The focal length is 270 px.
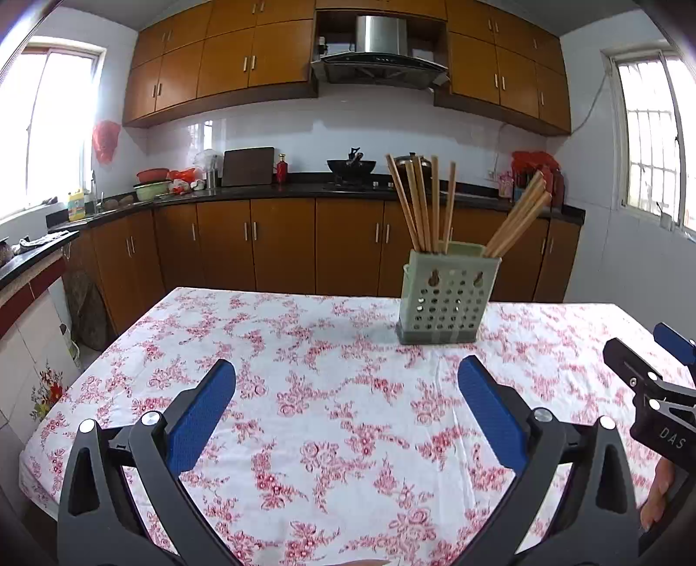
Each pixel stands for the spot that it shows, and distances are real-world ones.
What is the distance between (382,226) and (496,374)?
1.236 metres

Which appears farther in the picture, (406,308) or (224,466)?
(406,308)

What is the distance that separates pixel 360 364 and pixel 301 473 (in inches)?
6.75

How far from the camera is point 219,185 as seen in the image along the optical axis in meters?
1.856

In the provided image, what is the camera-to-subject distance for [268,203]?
1416 mm

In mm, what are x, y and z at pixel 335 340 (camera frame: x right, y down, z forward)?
(-17, 84, 386)

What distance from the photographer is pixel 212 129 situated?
1.730 meters

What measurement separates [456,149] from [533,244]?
0.924m

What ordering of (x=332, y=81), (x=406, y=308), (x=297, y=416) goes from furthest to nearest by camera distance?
1. (x=332, y=81)
2. (x=406, y=308)
3. (x=297, y=416)

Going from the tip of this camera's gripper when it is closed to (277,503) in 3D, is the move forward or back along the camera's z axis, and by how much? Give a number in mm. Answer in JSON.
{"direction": "forward", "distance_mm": 29}

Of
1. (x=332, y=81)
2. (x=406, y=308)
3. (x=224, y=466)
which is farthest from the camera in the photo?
(x=332, y=81)

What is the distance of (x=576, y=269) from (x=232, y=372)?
2.262 m

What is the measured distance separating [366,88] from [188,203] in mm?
1498

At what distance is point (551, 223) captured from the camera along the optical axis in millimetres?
1407

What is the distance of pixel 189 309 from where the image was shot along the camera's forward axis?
436 millimetres

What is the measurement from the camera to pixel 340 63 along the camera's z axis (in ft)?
3.981

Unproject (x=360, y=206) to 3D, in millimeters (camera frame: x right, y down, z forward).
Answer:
(72, -419, 1424)

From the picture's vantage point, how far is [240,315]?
435mm

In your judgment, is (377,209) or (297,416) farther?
(377,209)

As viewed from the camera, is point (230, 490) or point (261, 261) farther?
point (261, 261)

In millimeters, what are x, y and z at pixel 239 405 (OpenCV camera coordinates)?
(-119, 135, 257)

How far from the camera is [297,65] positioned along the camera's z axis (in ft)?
4.111

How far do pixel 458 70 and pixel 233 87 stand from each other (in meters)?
1.481

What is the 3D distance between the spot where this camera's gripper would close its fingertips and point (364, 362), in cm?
22.6

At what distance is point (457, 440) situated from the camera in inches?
8.78

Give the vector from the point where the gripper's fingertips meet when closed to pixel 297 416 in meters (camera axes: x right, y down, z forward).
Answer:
(-0.052, 0.105, 0.124)

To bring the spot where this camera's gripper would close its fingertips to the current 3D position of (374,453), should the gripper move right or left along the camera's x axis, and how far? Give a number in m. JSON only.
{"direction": "right", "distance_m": 0.026}
